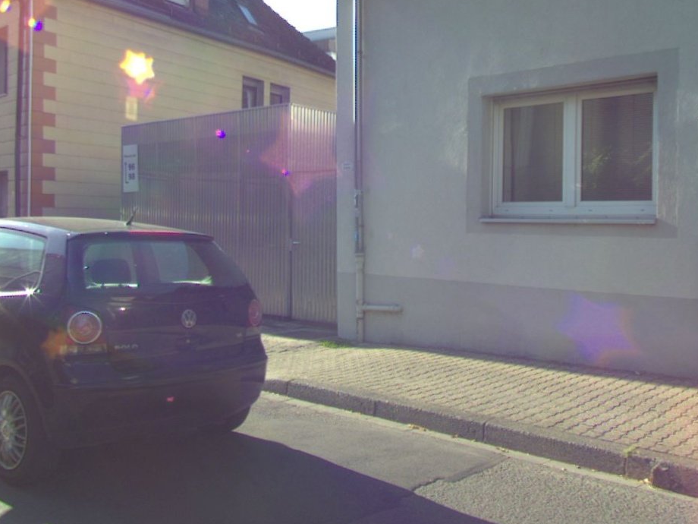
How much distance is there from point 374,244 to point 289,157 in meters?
2.36

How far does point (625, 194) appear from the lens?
22.1 ft

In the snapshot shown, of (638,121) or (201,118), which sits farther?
(201,118)

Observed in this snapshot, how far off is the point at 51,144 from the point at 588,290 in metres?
12.2

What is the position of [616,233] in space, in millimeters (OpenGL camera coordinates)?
(2434, 256, -6875)

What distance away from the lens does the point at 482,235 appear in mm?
7868

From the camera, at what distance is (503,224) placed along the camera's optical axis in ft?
25.1

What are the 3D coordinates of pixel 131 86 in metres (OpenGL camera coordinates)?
(-5.06, 3.97, -17.39)

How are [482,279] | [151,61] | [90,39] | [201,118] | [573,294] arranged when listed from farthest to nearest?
[151,61]
[90,39]
[201,118]
[482,279]
[573,294]

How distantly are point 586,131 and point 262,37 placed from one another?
15294 millimetres

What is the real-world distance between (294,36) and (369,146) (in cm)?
1636

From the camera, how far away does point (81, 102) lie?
53.1 ft

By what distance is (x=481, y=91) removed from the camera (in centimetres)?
781

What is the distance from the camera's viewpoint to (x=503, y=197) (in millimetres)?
7653

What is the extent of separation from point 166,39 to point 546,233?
534 inches

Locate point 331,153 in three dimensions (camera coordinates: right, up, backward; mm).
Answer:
(-219, 1401, -9885)

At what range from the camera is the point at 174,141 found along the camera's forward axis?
1219 centimetres

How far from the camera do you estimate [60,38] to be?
1563cm

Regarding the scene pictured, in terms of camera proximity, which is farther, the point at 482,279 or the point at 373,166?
the point at 373,166

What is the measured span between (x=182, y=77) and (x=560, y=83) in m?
13.1

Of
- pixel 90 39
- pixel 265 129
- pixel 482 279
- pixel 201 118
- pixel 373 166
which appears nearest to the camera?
pixel 482 279

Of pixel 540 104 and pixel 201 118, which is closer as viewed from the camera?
pixel 540 104

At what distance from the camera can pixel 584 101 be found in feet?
24.0
